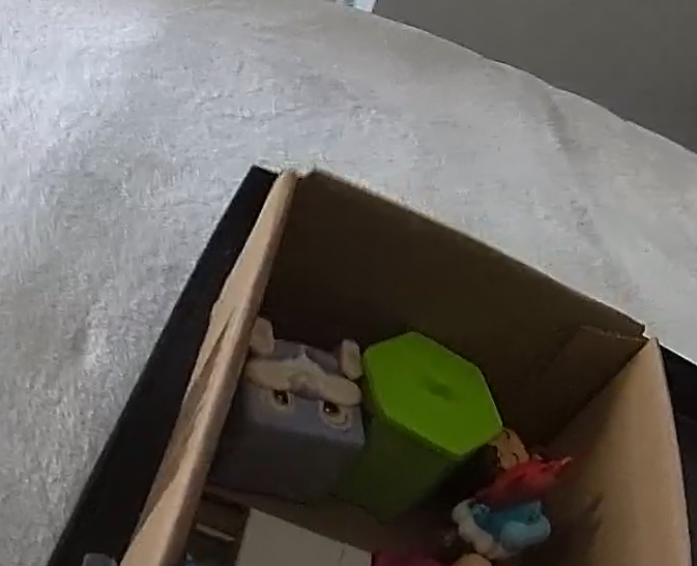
the point at (81, 264) distance to camera: 13.1 inches
nearest pick (the point at (323, 339), the point at (485, 42)): The point at (323, 339)
nearer the camera, the point at (196, 82) or the point at (431, 265): The point at (431, 265)
